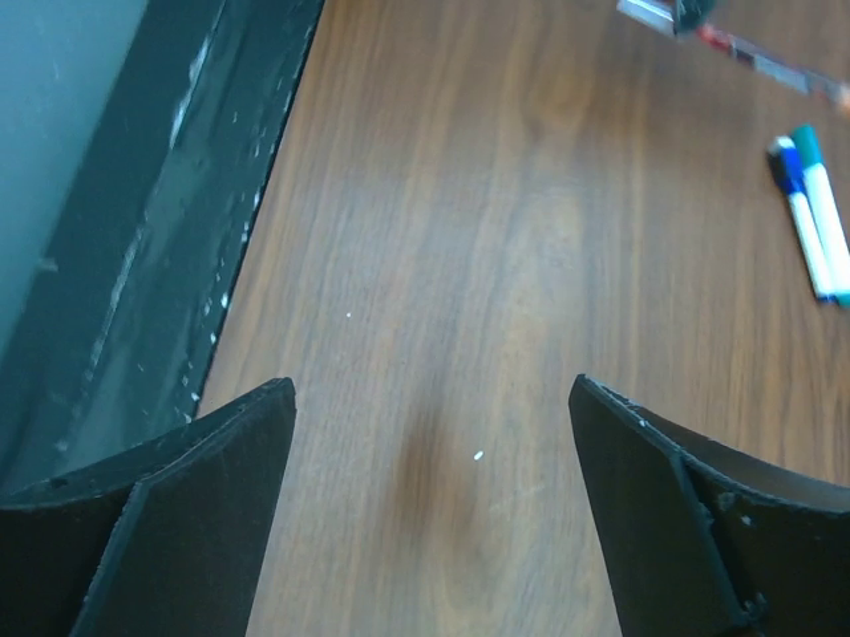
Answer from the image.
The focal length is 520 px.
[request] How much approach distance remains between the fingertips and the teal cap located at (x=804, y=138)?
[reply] 23 cm
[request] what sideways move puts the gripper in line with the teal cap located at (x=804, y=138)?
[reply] right by 25 cm
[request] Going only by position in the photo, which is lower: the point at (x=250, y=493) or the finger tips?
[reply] the point at (x=250, y=493)
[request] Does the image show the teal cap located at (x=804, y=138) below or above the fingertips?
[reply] above
